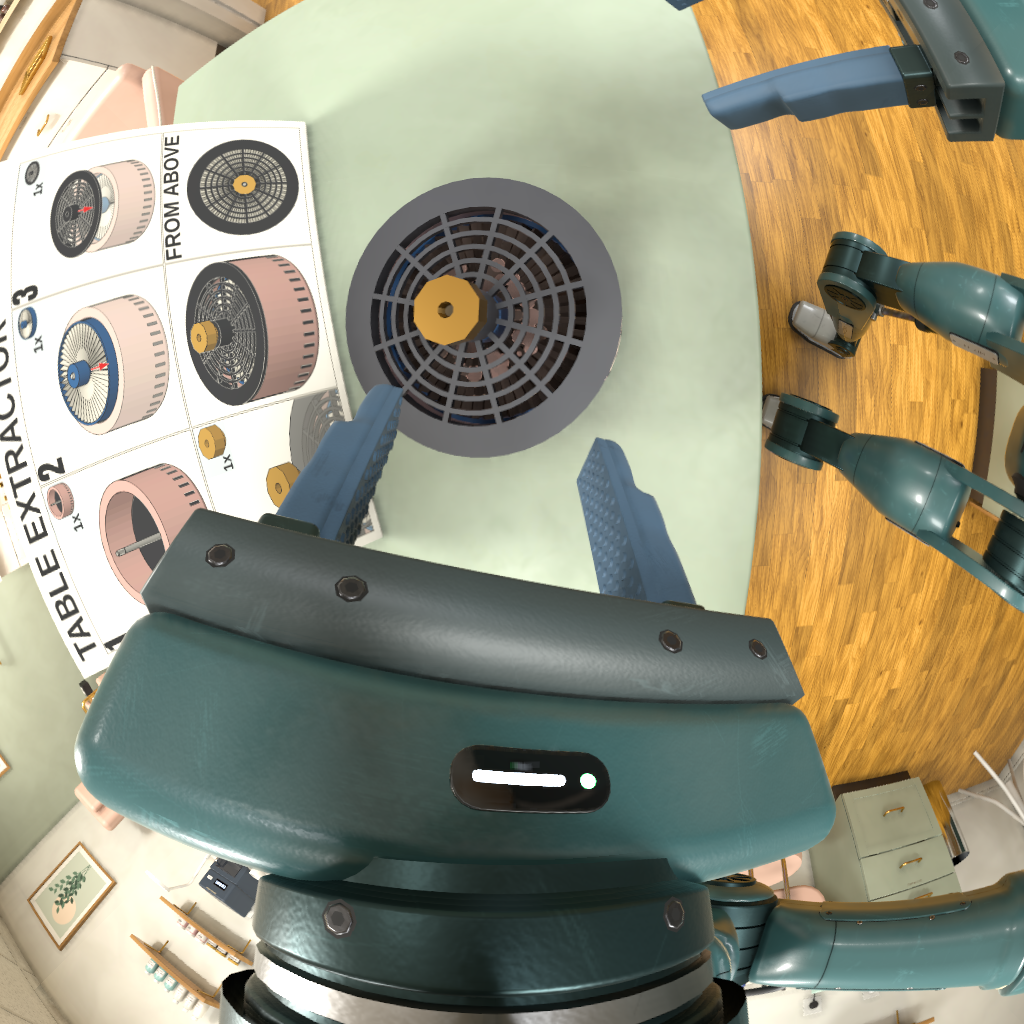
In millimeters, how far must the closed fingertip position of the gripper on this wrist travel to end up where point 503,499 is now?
215

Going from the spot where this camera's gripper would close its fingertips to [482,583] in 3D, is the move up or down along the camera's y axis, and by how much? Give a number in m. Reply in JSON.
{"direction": "down", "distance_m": 0.037}

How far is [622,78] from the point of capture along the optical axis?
0.712 ft

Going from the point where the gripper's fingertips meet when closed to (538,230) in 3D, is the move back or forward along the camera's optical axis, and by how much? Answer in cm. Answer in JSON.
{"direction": "forward", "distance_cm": 8.3}

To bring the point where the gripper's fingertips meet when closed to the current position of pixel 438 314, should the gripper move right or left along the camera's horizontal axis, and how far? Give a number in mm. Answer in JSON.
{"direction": "left", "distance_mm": 30}

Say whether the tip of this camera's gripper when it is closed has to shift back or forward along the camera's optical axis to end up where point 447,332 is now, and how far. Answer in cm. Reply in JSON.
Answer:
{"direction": "forward", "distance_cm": 5.4}

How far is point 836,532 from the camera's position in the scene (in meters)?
1.03

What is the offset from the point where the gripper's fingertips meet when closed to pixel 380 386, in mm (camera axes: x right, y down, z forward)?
(-36, -14, -17)

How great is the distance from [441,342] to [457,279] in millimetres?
33

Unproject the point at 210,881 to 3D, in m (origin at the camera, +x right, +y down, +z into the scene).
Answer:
(-1.352, 1.657, 1.157)

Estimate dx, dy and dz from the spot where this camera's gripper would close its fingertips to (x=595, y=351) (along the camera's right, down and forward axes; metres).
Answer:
(0.051, -0.061, 0.076)

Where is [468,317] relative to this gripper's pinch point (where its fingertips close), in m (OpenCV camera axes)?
(-0.015, -0.068, 0.049)

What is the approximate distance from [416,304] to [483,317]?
0.04m

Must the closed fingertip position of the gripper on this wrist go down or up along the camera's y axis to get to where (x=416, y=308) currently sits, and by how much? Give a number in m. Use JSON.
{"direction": "up", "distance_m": 0.076}

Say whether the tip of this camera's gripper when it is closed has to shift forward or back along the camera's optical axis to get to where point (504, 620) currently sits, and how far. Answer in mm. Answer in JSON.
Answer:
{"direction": "back", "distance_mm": 88}

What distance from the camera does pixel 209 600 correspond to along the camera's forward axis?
4.9 centimetres

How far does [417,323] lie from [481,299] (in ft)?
0.11

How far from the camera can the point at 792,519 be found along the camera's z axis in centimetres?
105.5

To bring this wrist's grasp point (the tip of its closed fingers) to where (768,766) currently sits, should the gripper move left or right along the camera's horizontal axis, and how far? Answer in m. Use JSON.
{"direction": "right", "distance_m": 0.044}

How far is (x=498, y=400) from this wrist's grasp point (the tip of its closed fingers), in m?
0.11
